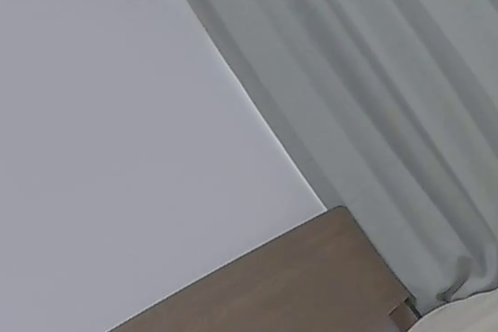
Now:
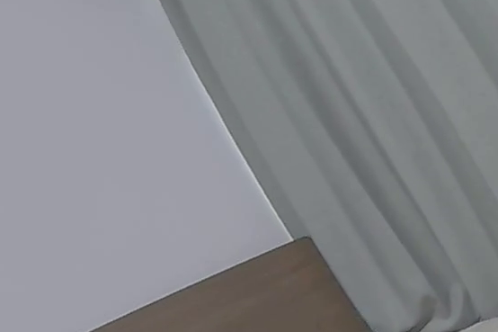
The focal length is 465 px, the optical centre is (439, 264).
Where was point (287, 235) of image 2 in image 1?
[321, 205]
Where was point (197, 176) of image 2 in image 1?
[230, 153]
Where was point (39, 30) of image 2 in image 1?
[59, 20]
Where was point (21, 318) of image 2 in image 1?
[72, 304]
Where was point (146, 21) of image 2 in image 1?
[165, 3]
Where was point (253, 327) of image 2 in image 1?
[298, 296]
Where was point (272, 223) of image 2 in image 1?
[306, 195]
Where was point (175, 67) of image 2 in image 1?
[198, 47]
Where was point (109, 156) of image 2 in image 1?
[142, 139]
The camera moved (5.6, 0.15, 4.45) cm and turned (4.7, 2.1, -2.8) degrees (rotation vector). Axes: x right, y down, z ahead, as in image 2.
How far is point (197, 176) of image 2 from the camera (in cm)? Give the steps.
Same point in image 1: (230, 153)
Lens distortion: too large to triangulate
Estimated depth ≈ 137.6 cm
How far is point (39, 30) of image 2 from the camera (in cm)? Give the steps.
Same point in image 1: (59, 20)
Lens distortion: too large to triangulate
Estimated depth ≈ 109.4 cm
